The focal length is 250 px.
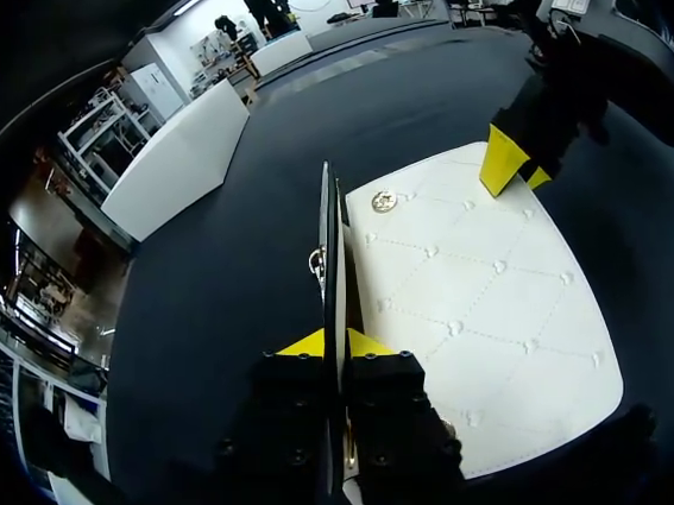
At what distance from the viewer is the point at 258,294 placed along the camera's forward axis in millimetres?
249

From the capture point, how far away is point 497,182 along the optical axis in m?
0.138

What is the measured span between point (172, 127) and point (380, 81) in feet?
1.417

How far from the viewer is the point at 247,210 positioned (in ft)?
1.127

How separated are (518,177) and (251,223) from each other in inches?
12.01

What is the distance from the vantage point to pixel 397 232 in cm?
16.6

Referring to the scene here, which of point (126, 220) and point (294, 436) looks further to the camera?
point (126, 220)

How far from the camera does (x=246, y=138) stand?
1.743 feet

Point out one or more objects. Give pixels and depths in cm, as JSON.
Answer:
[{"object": "gold stud", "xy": [384, 203], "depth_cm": 18.3}]

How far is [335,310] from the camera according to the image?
0.108 meters

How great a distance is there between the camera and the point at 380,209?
179 mm

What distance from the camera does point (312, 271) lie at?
23.8cm

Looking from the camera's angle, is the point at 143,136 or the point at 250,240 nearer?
the point at 250,240

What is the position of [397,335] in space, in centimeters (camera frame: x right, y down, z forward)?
(3.2, 4.4, 12.4)

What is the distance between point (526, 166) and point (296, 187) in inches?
10.69

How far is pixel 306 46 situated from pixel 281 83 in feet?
1.627

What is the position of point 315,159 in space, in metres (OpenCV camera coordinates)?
(-0.031, -0.134, 0.347)
